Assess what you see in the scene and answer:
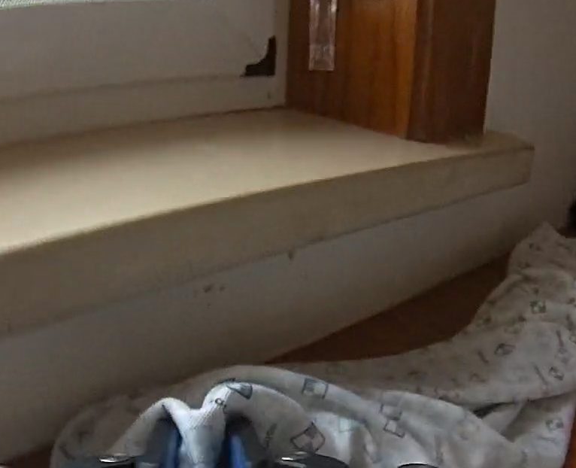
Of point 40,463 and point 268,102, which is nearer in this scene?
point 40,463

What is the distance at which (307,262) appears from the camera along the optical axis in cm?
29.3

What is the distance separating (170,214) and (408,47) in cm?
18.8

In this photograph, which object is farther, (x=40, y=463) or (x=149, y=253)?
(x=40, y=463)

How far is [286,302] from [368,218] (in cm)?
6.9

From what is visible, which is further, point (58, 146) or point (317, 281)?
point (317, 281)

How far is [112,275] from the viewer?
17.2 cm

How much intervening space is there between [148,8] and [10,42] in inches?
3.21

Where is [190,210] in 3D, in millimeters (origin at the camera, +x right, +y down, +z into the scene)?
(-33, -8, 187)

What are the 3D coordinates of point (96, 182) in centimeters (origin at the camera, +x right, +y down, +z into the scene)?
(-7.3, -2.1, 20.7)

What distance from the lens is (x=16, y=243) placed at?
0.150m

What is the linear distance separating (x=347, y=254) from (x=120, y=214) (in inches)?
6.53

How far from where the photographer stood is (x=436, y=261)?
0.388m

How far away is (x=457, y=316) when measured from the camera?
0.366 m

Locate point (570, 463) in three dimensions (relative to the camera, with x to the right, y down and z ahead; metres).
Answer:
(0.143, 0.106, 0.234)

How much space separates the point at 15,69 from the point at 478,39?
265 millimetres

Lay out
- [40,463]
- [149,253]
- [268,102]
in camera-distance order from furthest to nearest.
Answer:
[268,102] > [40,463] > [149,253]

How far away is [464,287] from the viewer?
1.330ft

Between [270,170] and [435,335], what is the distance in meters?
0.169

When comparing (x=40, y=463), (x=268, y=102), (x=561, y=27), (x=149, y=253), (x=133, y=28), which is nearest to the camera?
(x=149, y=253)

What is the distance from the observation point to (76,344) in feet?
0.702

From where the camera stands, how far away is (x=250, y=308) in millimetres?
277

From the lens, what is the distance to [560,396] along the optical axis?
0.271 metres
